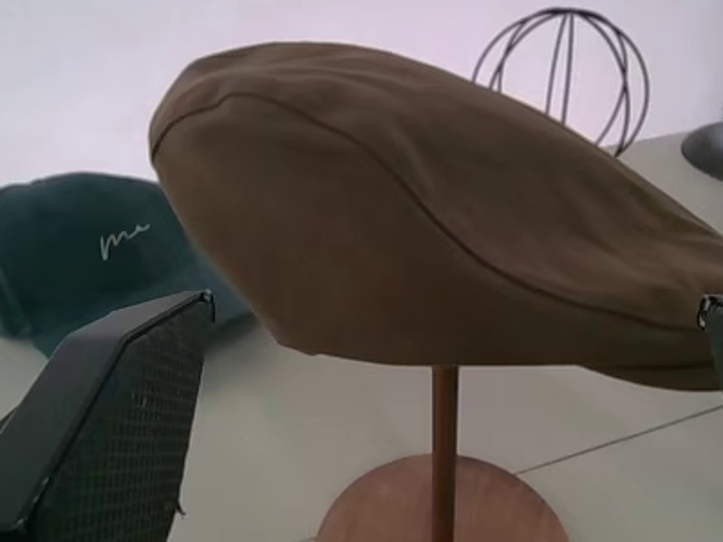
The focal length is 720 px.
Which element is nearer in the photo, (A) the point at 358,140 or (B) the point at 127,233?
(A) the point at 358,140

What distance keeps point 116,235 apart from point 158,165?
1.306ft

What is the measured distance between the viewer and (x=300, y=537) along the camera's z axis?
40.5 centimetres

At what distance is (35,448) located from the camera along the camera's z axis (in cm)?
6.5

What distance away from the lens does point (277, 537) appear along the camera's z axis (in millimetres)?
405

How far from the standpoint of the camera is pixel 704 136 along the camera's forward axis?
0.803 m

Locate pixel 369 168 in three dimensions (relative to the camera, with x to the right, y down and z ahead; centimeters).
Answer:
(0.2, -2.6, 17.8)

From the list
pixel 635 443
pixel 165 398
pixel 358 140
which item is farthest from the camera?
pixel 635 443

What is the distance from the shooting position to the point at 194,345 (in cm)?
9.8

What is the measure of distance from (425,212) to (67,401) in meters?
0.119

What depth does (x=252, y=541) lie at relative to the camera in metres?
0.402

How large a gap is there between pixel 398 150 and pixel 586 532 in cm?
30.6

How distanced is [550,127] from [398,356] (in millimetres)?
81

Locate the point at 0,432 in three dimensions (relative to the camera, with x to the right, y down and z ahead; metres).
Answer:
(-0.034, 0.015, 0.067)

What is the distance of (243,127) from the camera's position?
7.35 inches

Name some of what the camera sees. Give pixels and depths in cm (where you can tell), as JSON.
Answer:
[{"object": "brown cap", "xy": [447, 215], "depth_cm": 17.8}, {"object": "dark blue cap", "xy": [76, 261]}]

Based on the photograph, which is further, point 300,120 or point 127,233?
point 127,233

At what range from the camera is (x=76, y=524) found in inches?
2.60
